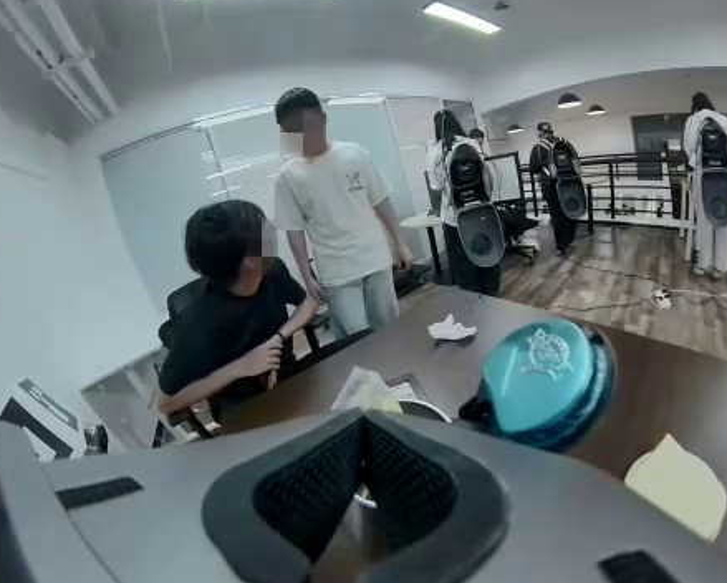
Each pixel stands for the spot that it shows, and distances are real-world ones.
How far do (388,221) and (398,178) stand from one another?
2.27 metres

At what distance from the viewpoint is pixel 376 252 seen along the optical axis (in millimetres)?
1081

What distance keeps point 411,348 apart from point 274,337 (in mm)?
453

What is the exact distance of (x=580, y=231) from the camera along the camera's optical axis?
2647 mm

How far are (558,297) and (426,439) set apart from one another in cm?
219.4

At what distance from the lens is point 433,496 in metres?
0.06

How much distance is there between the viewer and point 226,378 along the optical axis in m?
0.64

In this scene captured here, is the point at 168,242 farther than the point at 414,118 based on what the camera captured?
No

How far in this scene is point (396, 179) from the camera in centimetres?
306.4

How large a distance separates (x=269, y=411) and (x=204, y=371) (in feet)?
0.92

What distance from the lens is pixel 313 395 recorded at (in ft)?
1.68

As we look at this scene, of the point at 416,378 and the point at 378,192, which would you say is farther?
the point at 378,192

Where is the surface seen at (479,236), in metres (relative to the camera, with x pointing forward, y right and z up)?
(1.578, 0.782, 0.378)

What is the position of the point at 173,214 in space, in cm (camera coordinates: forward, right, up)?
(191.8, -173.1, 70.3)

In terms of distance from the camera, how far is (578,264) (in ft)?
6.53

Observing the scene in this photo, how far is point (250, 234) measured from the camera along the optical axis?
0.61 metres

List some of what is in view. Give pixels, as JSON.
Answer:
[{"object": "tea bag", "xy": [361, 391]}]

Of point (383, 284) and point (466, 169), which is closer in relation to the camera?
point (383, 284)
